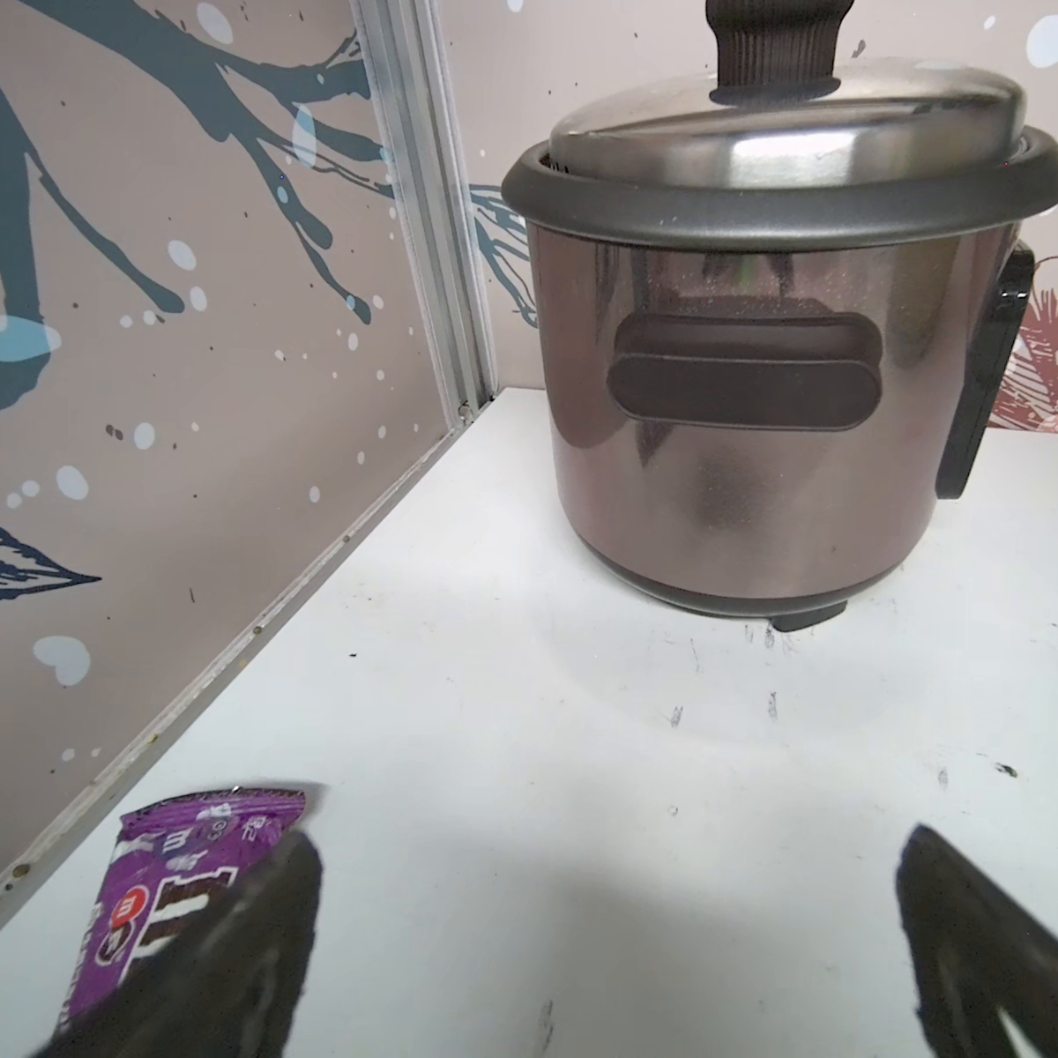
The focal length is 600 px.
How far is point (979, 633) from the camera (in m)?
0.268
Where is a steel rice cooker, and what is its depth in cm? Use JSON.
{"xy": [785, 270], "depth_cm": 17.0}
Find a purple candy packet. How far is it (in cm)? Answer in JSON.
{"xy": [197, 839], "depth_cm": 20.0}
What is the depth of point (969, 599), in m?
0.285
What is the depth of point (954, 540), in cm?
31.9
